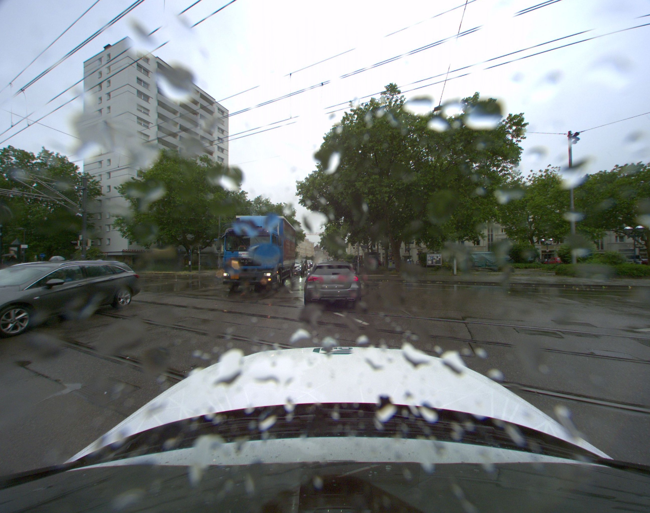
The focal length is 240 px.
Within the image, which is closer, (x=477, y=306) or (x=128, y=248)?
(x=477, y=306)

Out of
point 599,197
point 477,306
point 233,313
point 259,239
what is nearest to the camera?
point 477,306

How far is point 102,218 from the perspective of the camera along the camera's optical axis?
2024 inches

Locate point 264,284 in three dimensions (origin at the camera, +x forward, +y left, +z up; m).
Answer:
(10.97, 2.95, -1.31)

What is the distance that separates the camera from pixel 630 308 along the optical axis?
7295mm

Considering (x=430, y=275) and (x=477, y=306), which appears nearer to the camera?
(x=477, y=306)

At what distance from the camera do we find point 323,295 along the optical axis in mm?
6916

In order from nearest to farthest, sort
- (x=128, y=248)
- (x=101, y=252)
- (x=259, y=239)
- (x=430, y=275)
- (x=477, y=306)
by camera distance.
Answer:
1. (x=477, y=306)
2. (x=259, y=239)
3. (x=430, y=275)
4. (x=101, y=252)
5. (x=128, y=248)

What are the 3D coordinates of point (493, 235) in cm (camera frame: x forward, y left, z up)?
(6537, -4405, 513)

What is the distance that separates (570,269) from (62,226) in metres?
72.1

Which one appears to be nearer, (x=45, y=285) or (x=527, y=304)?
(x=45, y=285)

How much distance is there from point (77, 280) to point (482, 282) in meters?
19.7

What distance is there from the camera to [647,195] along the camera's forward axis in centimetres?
3595

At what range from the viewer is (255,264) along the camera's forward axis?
11.0m

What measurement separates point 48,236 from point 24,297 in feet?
187

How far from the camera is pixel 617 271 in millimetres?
17497

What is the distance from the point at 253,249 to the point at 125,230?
154 ft

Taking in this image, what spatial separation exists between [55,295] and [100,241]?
6379cm

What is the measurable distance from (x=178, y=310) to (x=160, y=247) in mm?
45600

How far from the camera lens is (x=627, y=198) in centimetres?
3729

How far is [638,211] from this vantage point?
39.7 m

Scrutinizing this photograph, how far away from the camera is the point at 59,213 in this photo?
145 feet

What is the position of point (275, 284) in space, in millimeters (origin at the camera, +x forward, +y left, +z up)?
(11044, 2432, -1334)
